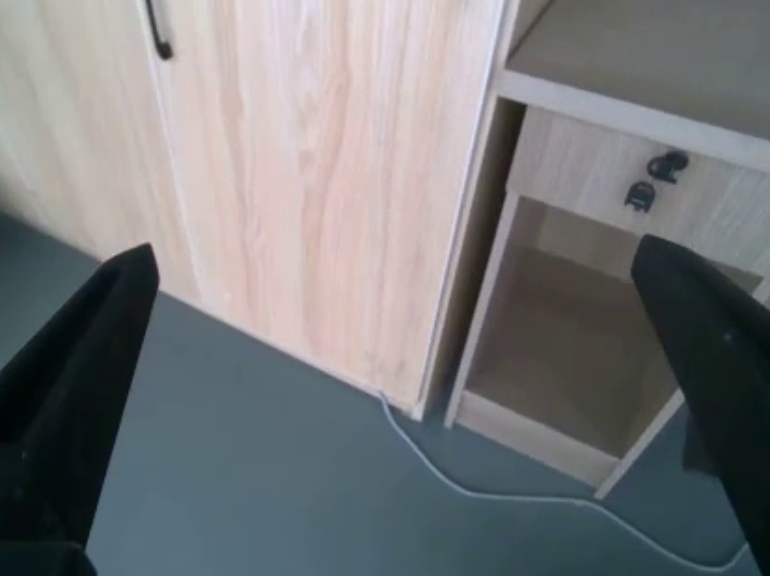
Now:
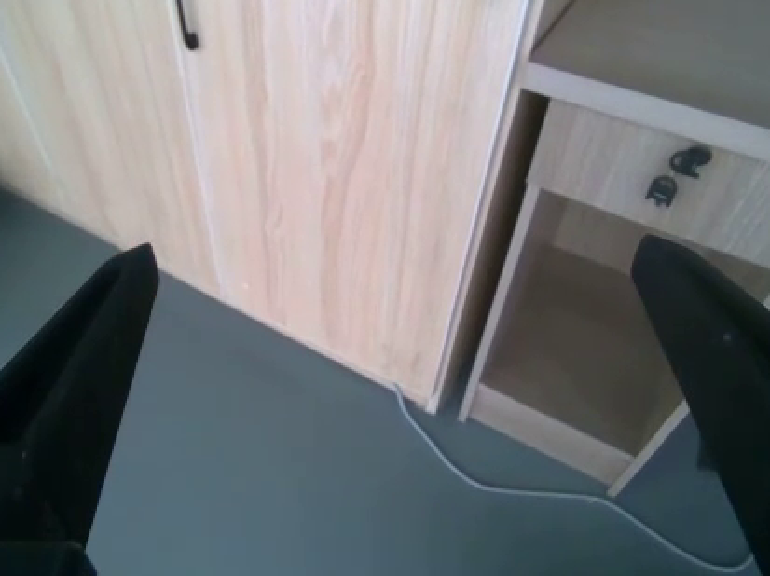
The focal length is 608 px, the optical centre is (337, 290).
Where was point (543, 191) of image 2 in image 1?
[522, 197]
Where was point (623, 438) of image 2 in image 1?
[609, 441]
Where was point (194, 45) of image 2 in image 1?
[167, 54]
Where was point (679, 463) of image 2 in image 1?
[664, 464]
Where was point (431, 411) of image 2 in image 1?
[417, 417]
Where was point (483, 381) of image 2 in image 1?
[468, 387]
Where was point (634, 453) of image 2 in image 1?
[620, 456]
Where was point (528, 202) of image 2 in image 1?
[508, 209]
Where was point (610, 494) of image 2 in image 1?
[597, 497]
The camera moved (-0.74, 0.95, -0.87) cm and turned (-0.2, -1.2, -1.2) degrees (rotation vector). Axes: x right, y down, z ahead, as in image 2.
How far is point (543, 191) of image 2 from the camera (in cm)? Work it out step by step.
Match in image 1: (522, 197)
Lens distortion: small
With the camera's turn undone = (522, 197) rotated by (0.2, 1.2, 1.2) degrees = (538, 198)
Parallax in y = 198 − 191 = 7 px, too small to triangulate
Depth ≈ 67.0 cm
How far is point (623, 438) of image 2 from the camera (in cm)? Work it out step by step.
Match in image 1: (609, 441)
Lens distortion: small
With the camera's turn undone = (609, 441) rotated by (0.2, 1.2, 1.2) degrees = (621, 446)
Parallax in y = 446 − 438 = 8 px, too small to triangulate
Depth ≈ 90.5 cm
